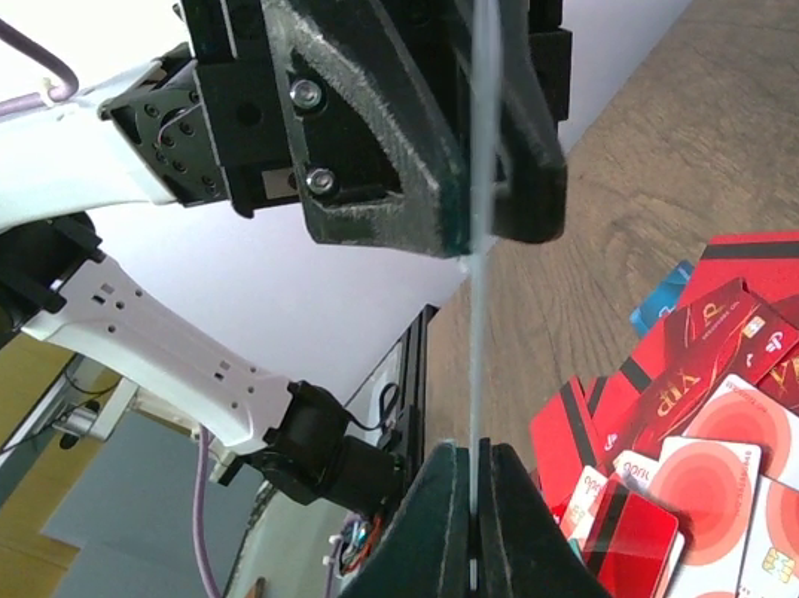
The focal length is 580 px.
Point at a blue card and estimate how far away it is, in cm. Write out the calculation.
Location: (665, 296)
Edges: (635, 328), (693, 267)
Apparent size = sqrt((693 - 635)^2 + (328 - 267)^2) = 84 px
Physical size ≈ 5.3 cm
Distance = focal length * physical size / apparent size = 580 * 5.3 / 84 = 36.6 cm
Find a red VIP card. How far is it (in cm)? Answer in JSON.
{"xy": [774, 264], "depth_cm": 30.6}
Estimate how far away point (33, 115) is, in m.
0.288
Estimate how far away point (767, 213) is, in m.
0.337
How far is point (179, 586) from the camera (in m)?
3.074
